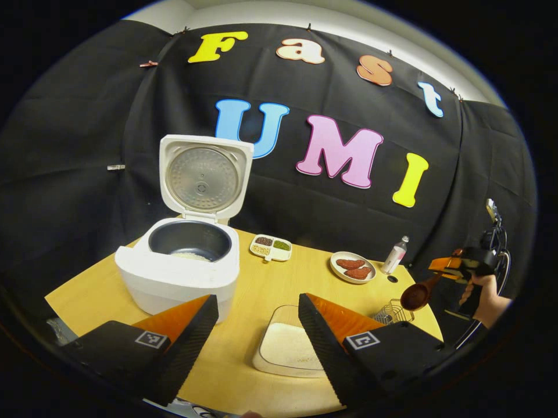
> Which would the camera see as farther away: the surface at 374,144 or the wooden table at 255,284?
surface at 374,144
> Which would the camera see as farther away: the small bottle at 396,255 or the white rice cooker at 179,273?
small bottle
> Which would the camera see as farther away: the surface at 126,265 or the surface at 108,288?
surface at 108,288
